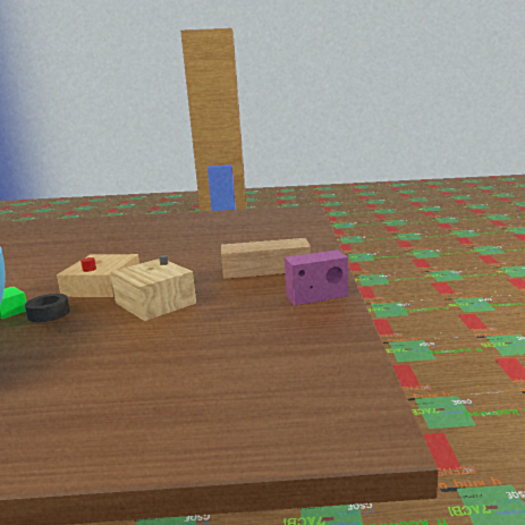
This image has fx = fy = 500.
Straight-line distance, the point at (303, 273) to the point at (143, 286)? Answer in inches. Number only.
7.9
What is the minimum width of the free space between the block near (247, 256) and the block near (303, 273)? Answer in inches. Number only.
3.2
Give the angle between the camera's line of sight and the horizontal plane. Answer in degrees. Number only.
18
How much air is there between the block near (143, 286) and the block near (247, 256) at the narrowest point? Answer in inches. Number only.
3.1
